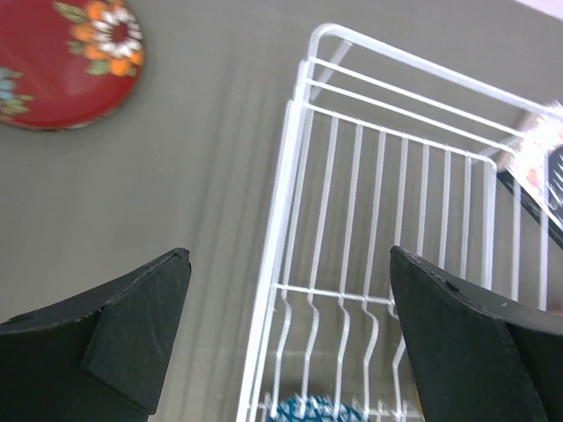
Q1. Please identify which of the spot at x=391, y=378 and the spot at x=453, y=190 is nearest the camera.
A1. The spot at x=391, y=378.

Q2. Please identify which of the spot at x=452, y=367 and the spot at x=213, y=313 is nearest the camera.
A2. The spot at x=452, y=367.

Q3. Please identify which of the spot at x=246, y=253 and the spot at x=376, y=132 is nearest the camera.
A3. The spot at x=246, y=253.

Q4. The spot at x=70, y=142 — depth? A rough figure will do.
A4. 0.30 meters.

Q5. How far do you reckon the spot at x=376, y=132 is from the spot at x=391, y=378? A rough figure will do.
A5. 0.28 meters.

